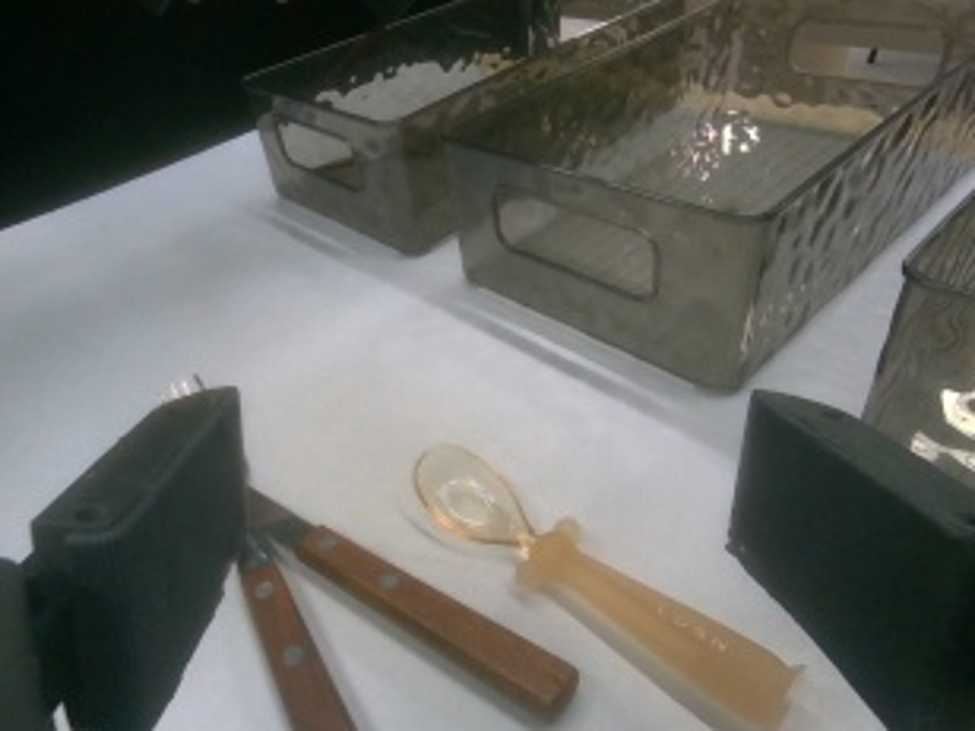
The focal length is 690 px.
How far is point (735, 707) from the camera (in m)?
0.170
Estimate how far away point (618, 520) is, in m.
0.229
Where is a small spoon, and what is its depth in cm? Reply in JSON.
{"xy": [726, 678], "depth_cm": 17.3}
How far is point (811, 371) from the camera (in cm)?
26.9
